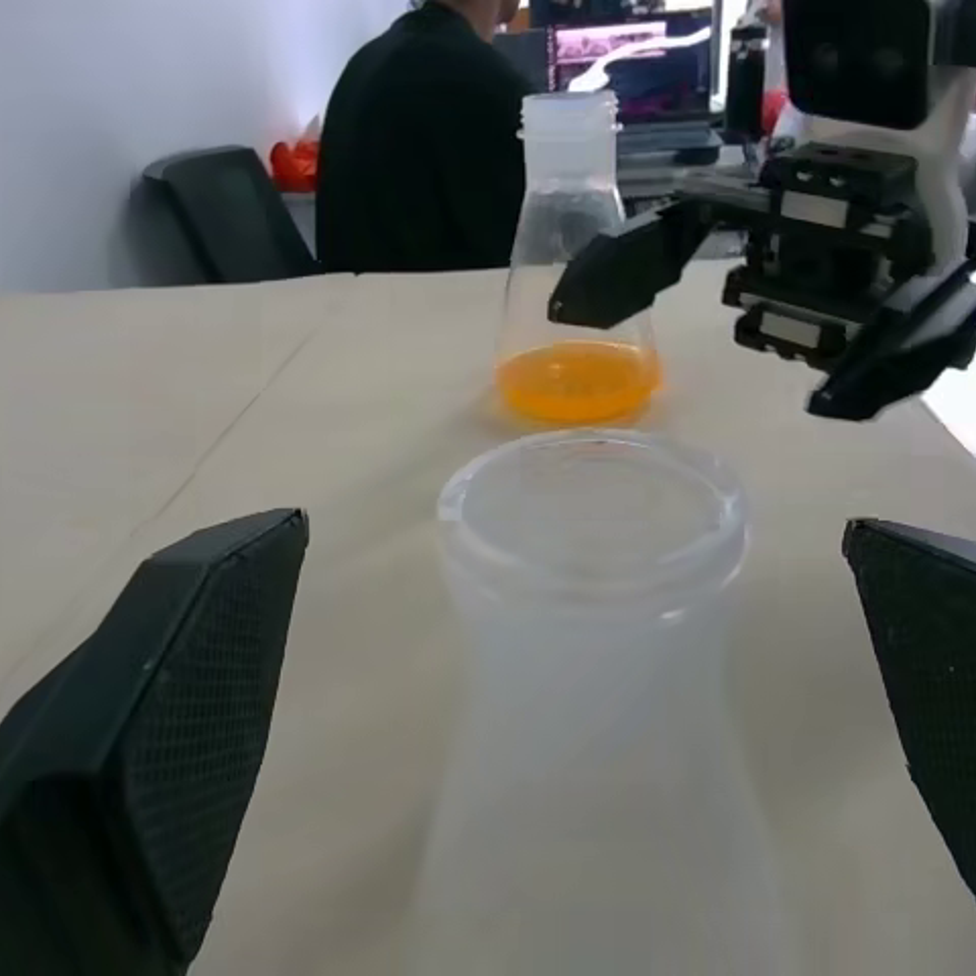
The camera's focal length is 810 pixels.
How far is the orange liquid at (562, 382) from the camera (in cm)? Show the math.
Actual size ≈ 8.2 cm
Edge pixels: (499, 382), (657, 382)
Size in pixels = 657 − 499 = 158 px
Distance = focal length × actual size / size in pixels = 810 × 8.2 / 158 = 42.0 cm
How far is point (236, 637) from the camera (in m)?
0.08
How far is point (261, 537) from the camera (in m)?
0.09
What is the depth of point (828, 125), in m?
0.22
